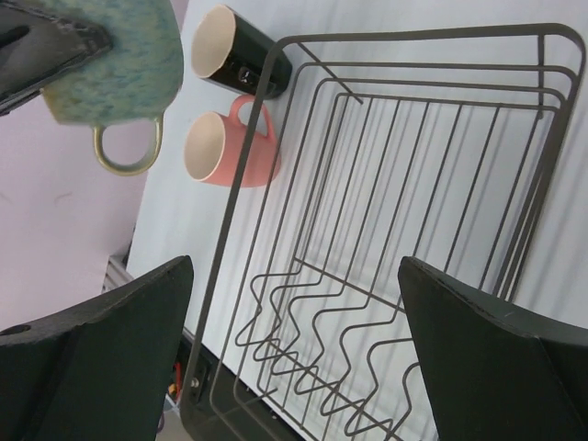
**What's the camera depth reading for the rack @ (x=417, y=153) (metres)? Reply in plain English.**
The camera sees the rack at a depth of 0.35 meters.

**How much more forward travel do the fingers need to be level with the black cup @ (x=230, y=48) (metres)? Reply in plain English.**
The along-axis distance from the fingertips to the black cup @ (x=230, y=48) works out to 0.30 meters.

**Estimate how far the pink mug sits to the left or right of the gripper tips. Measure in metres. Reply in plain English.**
Seen from the wrist camera, the pink mug is offset from the fingertips by 0.10 meters to the left.

